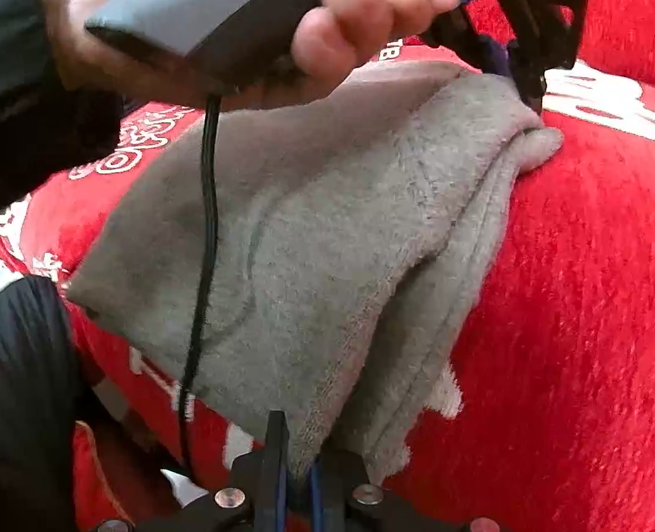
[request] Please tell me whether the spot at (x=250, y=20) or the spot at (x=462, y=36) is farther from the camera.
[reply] The spot at (x=462, y=36) sits farther back.
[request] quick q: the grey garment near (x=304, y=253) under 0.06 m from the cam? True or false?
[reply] false
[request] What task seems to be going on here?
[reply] Someone seems to be folding or handling a piece of cloth with grippers.
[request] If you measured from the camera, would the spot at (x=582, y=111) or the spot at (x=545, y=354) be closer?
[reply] I'd say the spot at (x=545, y=354).
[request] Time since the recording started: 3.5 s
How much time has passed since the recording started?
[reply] 3.5 seconds
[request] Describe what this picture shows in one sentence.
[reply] A gripper's jaws hold a piece of soft grey fabric over a red fuzzy cover with white lettering, while a hand holds a dark device with a black cable at the top.
